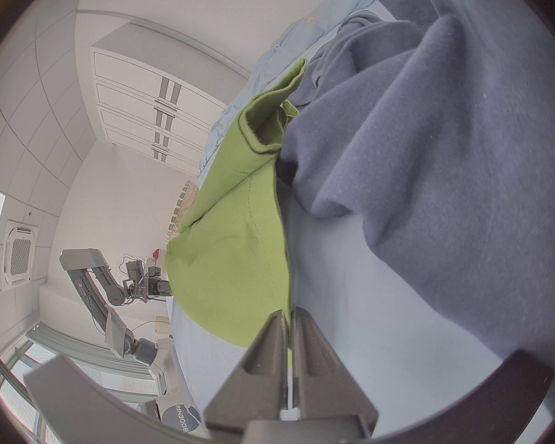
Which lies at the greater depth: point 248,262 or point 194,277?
Point 194,277
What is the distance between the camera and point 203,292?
173 millimeters
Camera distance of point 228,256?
140 millimeters
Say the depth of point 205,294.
169 millimeters
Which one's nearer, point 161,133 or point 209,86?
Point 209,86
